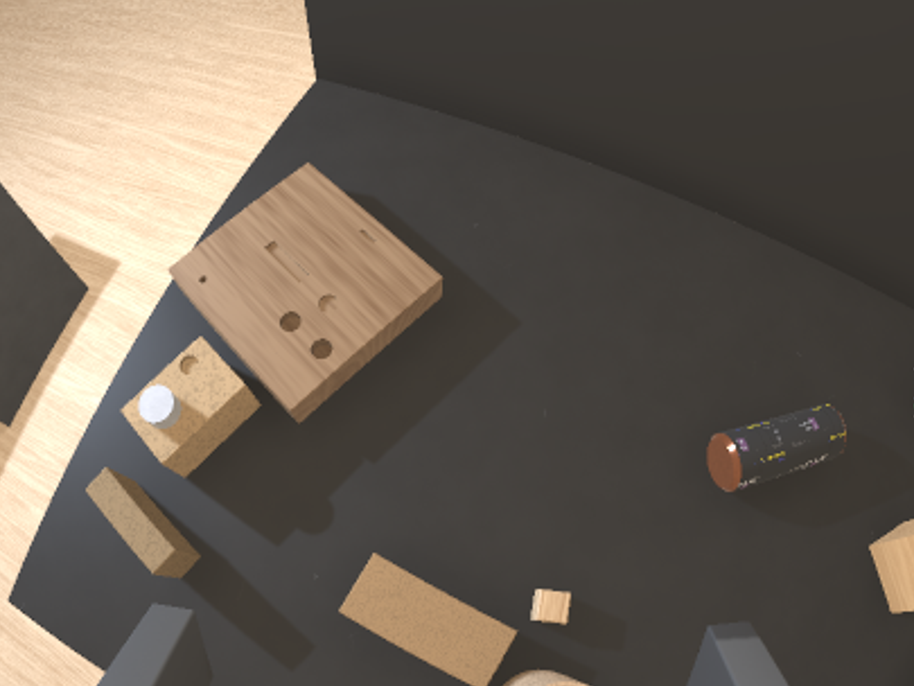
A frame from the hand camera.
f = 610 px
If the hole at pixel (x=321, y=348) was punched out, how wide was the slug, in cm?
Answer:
1.9 centimetres
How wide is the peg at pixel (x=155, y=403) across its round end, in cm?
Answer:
3.1 centimetres
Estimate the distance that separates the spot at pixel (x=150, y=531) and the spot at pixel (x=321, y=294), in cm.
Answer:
24.5 centimetres
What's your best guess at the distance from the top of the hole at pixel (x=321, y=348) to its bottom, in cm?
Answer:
1.2 centimetres
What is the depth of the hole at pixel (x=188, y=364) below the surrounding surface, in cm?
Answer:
0.5 centimetres
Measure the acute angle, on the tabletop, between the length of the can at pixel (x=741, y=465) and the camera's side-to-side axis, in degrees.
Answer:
11 degrees
